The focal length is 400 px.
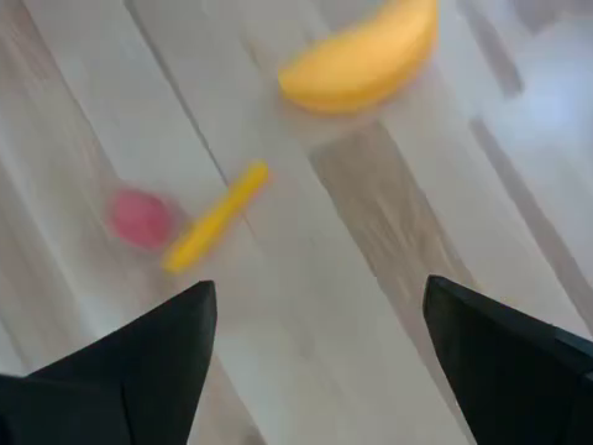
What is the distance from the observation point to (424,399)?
0.204 metres

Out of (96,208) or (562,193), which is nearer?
(96,208)

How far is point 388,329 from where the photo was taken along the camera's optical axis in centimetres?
20.5

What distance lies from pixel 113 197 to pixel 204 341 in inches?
4.98

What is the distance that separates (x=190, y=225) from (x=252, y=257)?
34 mm

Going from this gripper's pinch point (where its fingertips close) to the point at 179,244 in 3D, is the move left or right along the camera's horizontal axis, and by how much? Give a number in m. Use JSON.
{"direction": "left", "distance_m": 0.060}

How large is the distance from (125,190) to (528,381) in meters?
0.179

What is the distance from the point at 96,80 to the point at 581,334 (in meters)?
0.288

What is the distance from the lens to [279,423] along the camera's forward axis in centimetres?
19.1

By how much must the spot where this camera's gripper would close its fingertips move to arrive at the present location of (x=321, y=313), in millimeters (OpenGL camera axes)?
(6, -25, -91)

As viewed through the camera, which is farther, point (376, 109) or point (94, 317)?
point (376, 109)

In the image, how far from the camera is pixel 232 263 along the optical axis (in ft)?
0.644

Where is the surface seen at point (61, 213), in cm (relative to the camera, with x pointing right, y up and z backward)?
(-11.3, 0.4, -18.6)

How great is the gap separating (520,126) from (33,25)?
26.4 centimetres

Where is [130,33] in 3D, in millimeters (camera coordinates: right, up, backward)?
(-85, 96, -202)

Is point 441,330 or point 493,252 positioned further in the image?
point 493,252

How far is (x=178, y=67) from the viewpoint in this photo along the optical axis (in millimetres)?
203

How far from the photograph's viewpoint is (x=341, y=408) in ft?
0.645

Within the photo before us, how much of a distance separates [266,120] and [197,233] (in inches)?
2.72

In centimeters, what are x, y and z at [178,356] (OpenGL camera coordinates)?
(-2.3, -2.6, -7.7)

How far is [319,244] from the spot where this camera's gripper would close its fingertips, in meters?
0.095

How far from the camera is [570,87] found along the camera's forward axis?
0.238 m

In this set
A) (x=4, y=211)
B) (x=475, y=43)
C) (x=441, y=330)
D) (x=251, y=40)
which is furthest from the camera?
(x=475, y=43)

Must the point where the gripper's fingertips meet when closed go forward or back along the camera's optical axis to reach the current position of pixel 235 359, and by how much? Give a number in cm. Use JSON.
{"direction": "forward", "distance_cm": 8.2}

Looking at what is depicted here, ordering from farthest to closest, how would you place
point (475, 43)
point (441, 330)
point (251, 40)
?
point (475, 43), point (251, 40), point (441, 330)

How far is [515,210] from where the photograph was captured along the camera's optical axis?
224 millimetres

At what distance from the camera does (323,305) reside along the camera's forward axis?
0.659 feet
